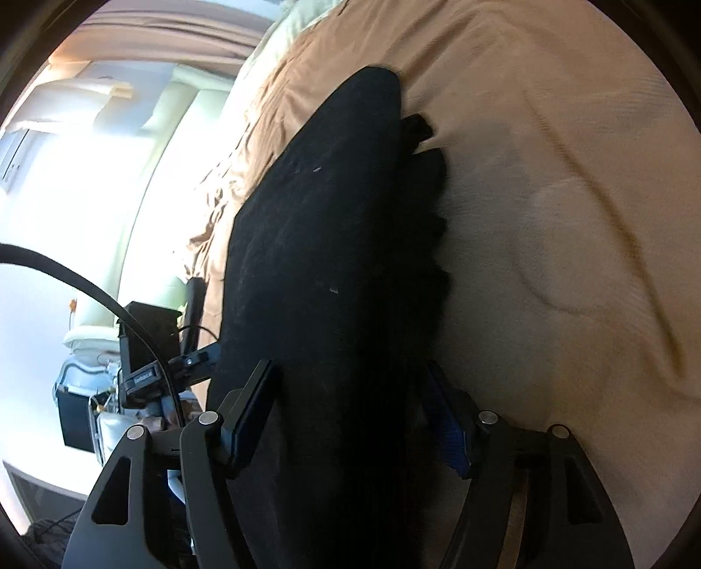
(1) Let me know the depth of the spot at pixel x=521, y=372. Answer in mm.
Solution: Around 99 mm.
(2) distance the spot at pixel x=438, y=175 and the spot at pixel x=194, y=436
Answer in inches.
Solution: Around 7 in.
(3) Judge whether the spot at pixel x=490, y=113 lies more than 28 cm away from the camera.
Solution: Nope.
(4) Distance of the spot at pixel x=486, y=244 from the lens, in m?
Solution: Around 0.12 m.
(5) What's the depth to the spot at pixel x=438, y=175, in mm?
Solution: Around 143 mm.
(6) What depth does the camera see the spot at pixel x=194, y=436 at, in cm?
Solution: Around 6 cm.
